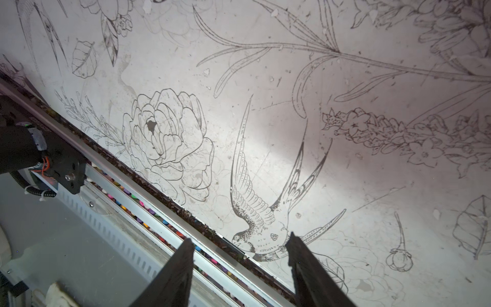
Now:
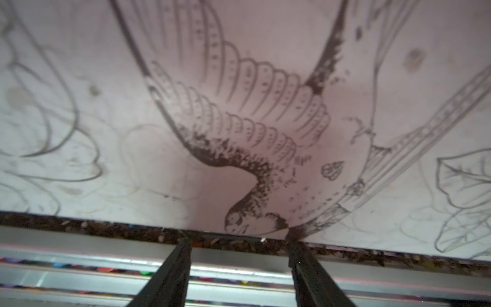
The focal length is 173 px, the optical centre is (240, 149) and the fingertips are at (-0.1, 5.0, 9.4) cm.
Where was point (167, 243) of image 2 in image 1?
[206, 236]
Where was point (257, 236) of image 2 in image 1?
[242, 250]
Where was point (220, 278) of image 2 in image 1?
[220, 265]
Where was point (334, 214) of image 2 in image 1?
[273, 256]
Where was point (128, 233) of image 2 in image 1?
[192, 223]
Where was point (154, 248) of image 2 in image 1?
[200, 235]
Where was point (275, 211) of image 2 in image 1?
[252, 243]
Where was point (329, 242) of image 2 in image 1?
[269, 270]
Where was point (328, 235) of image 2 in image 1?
[269, 265]
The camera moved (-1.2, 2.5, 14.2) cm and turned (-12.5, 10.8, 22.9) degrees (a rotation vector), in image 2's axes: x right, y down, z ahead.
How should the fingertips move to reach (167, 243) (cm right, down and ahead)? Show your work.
Match in image 1: (206, 236)
Lens distortion: small, but non-square pixels can throw off triangulation
Depth ≈ 10.8 cm
Right of the camera ≈ -4.6 cm
Down from the camera ≈ 5.5 cm
Offset = (right, down, depth) - fingertips = (-4.6, 5.5, 10.8) - (-0.1, 5.0, 9.4) = (-4.5, 0.5, 1.4) cm
Between the fingers? maybe
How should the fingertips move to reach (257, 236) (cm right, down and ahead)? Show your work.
Match in image 1: (242, 250)
Lens distortion: small, but non-square pixels can throw off triangulation
Depth ≈ 8.5 cm
Right of the camera ≈ 0.8 cm
Down from the camera ≈ 4.0 cm
Offset = (right, down, depth) - fingertips = (0.8, 4.0, 8.5) - (-0.1, 5.0, 9.4) = (0.9, -1.0, -0.9) cm
Between the fingers? maybe
